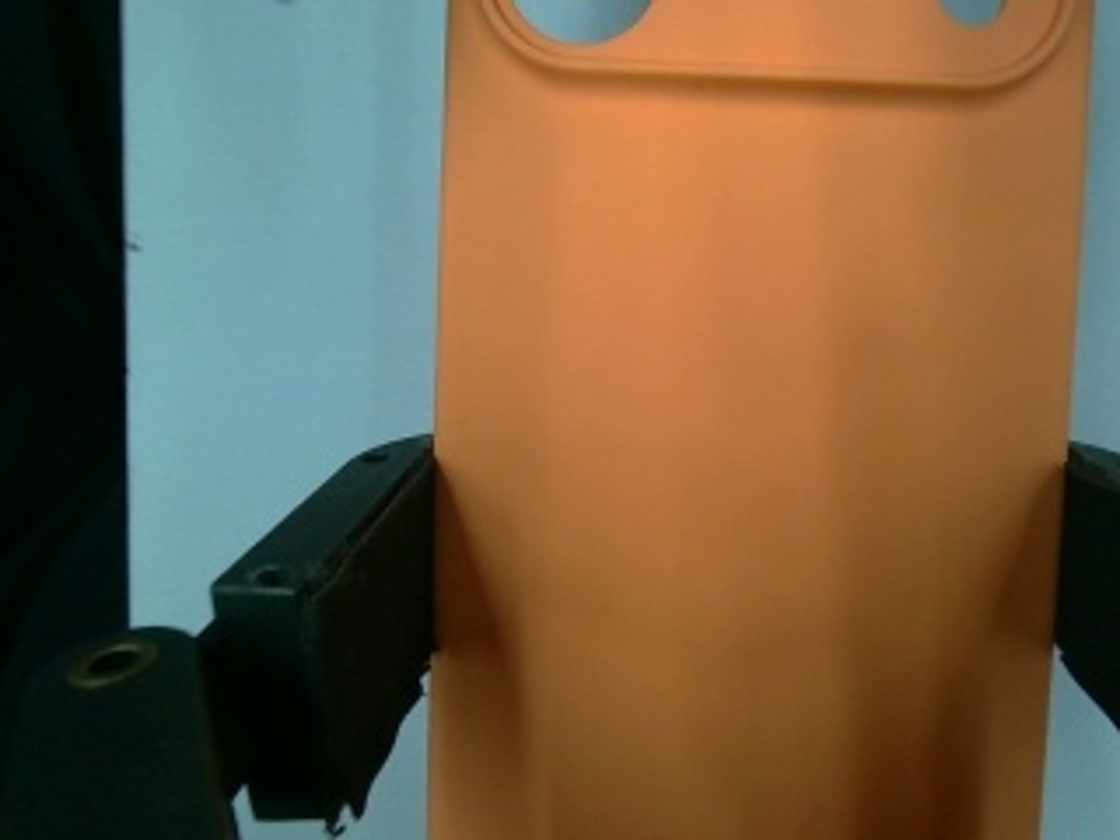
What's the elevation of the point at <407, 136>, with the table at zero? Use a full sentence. Measured up from the table, the point at <407, 136> is at 0.0 cm.
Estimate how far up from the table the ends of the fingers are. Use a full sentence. The tool tip's height over the table is 4.9 cm.
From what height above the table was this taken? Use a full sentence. The camera is 16.1 cm above the table.
